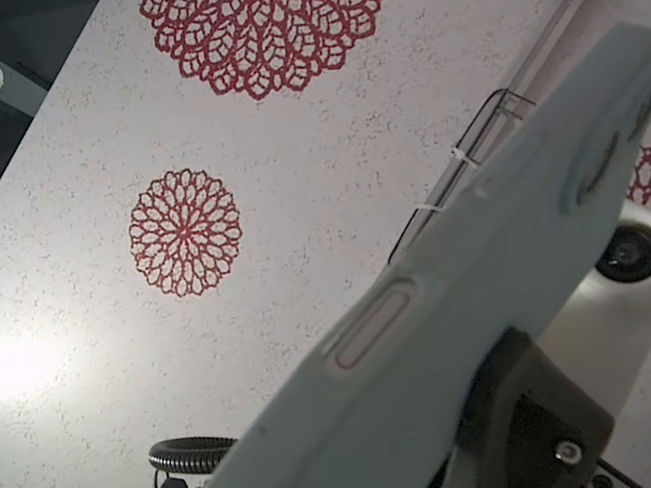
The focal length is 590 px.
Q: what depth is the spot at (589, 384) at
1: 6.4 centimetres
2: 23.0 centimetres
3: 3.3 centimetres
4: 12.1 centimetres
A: 2
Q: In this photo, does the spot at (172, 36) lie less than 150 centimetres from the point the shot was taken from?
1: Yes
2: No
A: 1
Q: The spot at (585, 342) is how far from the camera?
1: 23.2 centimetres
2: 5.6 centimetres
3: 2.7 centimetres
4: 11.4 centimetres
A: 1
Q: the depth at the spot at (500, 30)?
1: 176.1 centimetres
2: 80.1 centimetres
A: 2
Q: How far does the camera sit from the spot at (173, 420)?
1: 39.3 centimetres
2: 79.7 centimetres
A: 2
